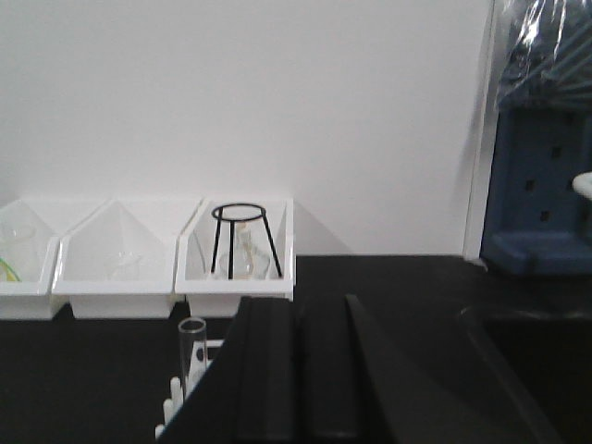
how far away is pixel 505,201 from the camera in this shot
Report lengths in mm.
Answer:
It's roughly 784 millimeters from the lens.
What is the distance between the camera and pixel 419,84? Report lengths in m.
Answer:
Pixel 419,84 sits about 0.750 meters away.
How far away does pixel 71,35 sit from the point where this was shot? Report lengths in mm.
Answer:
718 millimeters or so.
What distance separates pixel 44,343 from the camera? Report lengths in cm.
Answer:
Around 58.4 centimeters.
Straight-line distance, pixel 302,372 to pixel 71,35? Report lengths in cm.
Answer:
I'd say 78.3 centimeters.
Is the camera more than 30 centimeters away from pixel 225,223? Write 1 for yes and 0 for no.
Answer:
1
